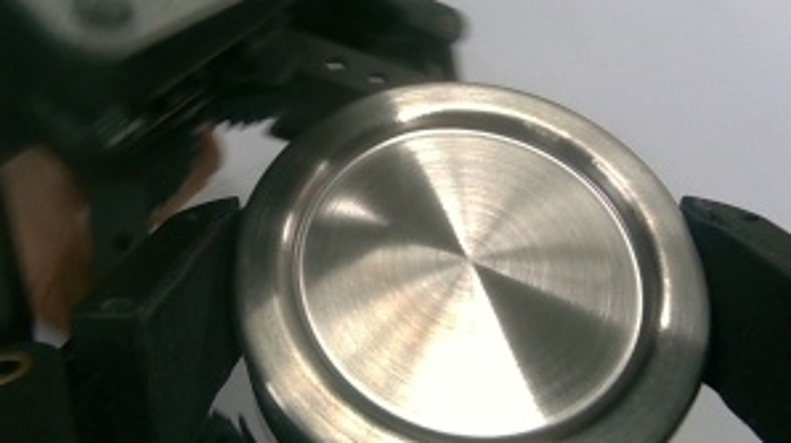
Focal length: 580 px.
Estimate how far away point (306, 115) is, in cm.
12.7
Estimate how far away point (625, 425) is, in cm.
7.1
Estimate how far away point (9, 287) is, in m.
0.086
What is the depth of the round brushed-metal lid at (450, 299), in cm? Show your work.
Actual size ≈ 6.3 cm
Edge pixels: (240, 299), (704, 299)
Size in the image = 704 - 240 = 464 px
Depth = focal length × actual size / size in the image = 580 × 6.3 / 464 = 7.9 cm
